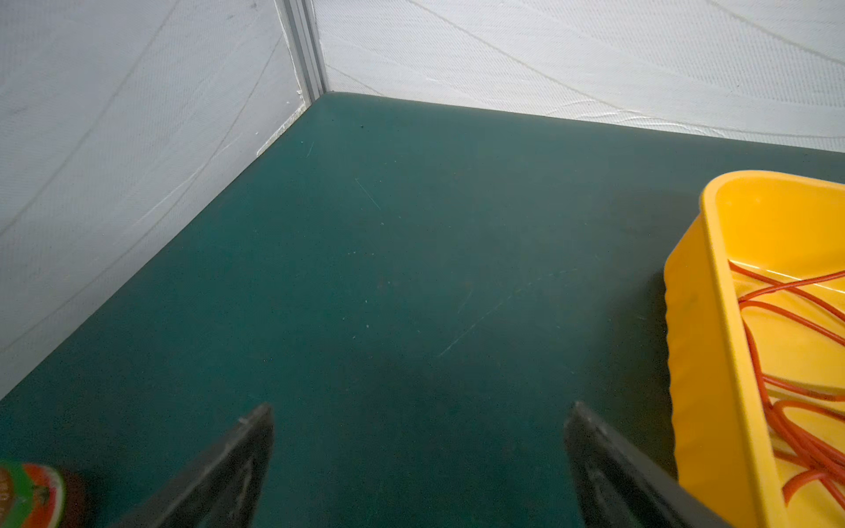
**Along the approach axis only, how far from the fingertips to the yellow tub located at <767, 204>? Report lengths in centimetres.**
11.5 cm

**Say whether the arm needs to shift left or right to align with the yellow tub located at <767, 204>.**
right

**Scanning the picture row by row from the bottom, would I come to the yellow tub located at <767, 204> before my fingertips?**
no

